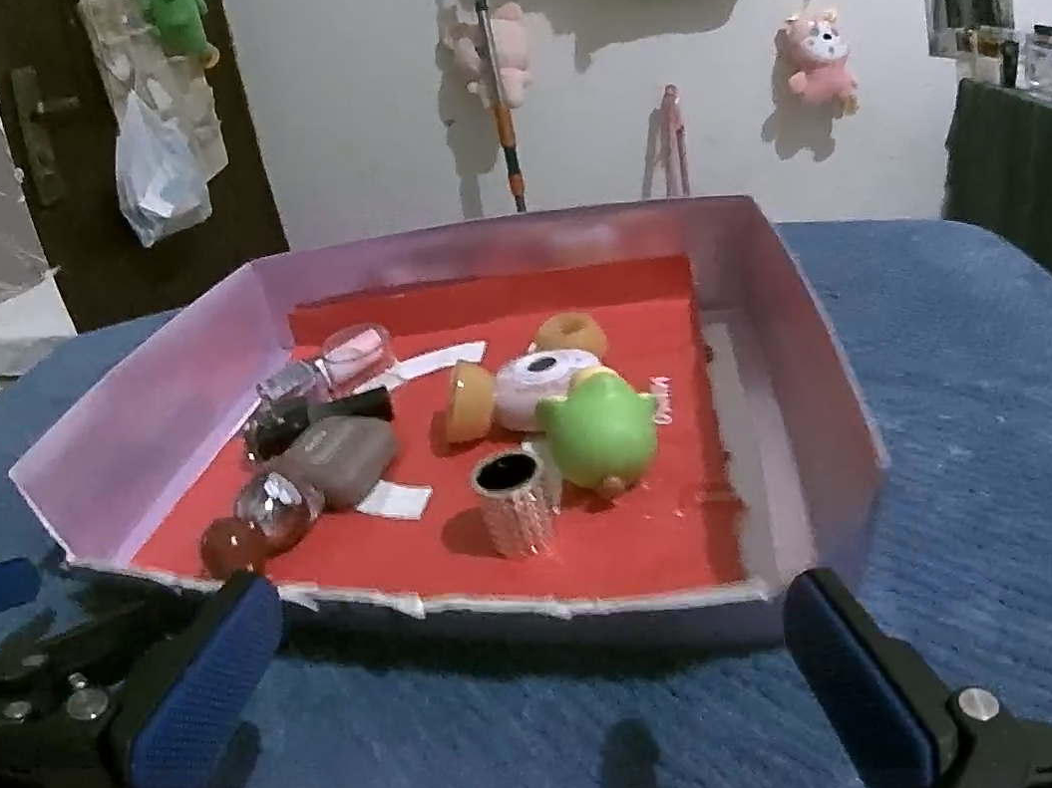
If the red-brown bottle at (x=240, y=541) and the green frog toy swapped places, would the red-brown bottle at (x=240, y=541) end up farther left in the picture? no
Where should a robot be, right or left of the grey case at (x=340, y=461), to push it away from the side edge of the picture it's nearest? left
If a robot that mixes up left and right were told to grab the one on the right in this view, which of the red-brown bottle at (x=240, y=541) or the green frog toy would it grab? the red-brown bottle
